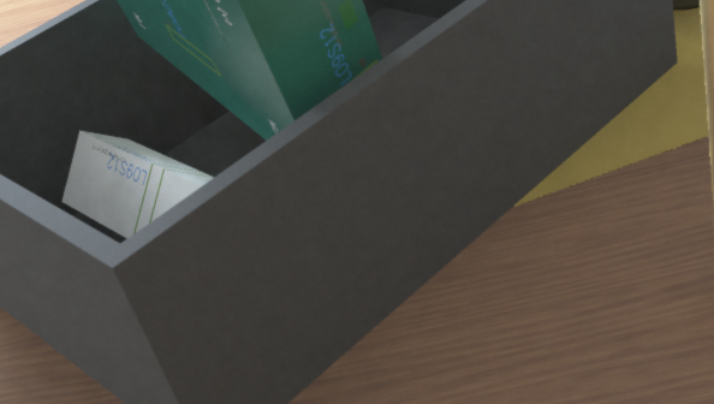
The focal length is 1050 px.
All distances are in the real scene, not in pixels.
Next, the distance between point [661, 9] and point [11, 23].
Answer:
About 63.8 centimetres.
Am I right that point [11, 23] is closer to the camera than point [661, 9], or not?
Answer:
No.
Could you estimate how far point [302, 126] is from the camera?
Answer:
About 45.6 centimetres.
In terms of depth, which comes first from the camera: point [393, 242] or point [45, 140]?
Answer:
Point [393, 242].
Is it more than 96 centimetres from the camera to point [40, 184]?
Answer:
No.
